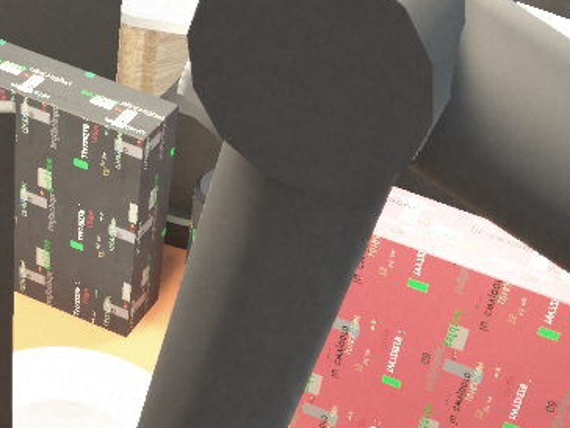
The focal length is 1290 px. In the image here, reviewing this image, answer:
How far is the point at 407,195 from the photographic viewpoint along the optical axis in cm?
84.1

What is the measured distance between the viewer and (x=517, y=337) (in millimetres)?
804

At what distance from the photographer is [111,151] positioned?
99.7 cm

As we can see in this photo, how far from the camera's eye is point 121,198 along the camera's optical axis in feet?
3.343

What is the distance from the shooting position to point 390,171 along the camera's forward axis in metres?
0.478

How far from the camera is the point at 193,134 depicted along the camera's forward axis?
44.83 inches

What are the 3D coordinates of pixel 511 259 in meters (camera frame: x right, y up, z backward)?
(0.140, -0.028, -0.802)

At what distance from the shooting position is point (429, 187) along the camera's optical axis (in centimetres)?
162.3

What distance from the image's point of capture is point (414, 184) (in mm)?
1645

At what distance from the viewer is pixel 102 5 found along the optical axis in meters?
1.530

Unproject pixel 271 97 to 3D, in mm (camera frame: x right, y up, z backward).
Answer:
(-5, 43, -484)
